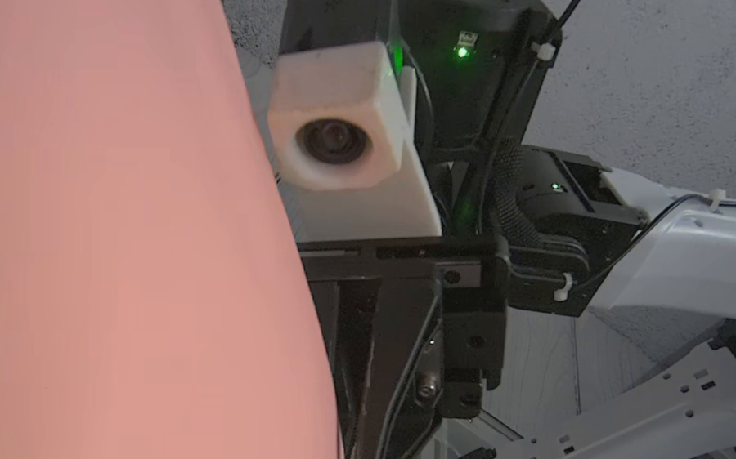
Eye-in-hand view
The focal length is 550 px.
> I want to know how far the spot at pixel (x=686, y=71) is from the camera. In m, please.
I'd estimate 0.65 m.
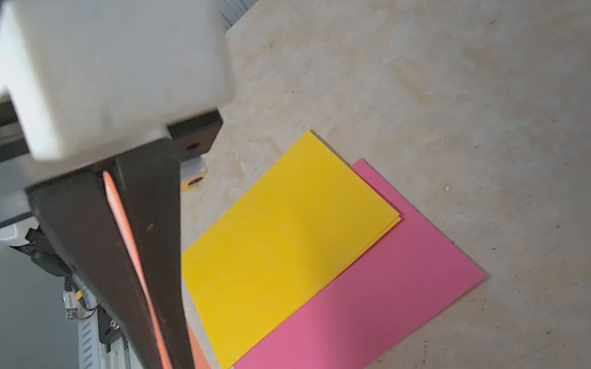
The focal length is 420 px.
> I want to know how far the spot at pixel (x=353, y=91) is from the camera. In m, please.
I'd estimate 0.47 m.
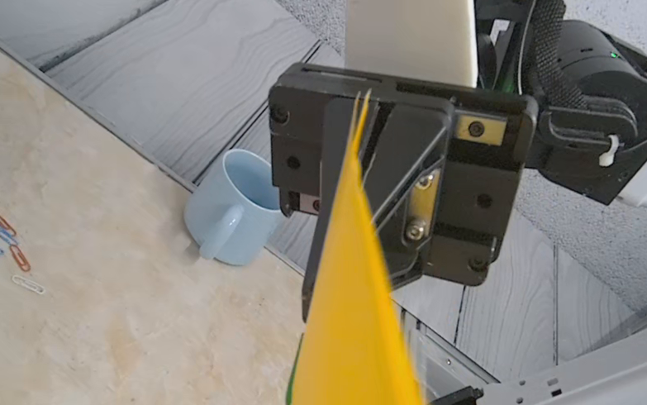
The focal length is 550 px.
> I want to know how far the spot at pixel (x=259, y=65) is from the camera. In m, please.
I'd estimate 0.69 m.
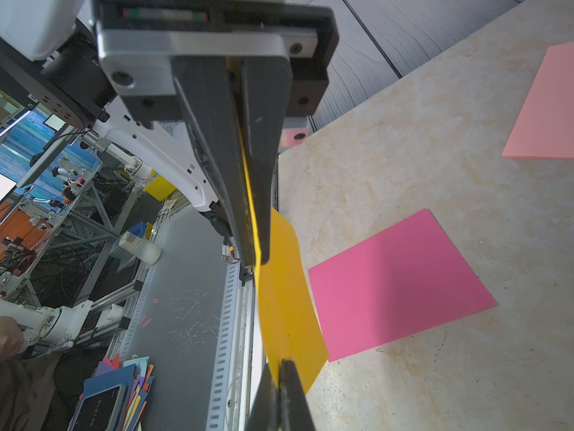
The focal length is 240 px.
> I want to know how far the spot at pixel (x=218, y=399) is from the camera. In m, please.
I'd estimate 0.38 m.
